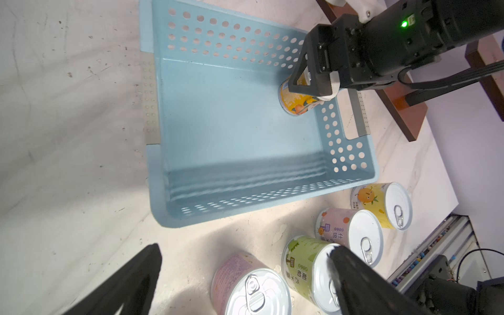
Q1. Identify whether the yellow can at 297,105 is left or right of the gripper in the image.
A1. That's right.

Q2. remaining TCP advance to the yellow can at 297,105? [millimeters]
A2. The yellow can at 297,105 is 233 millimeters ahead.

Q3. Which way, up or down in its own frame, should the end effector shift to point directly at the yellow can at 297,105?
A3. It's up.

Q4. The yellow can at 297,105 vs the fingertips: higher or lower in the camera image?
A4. In the camera image, the yellow can at 297,105 appears higher than the fingertips.

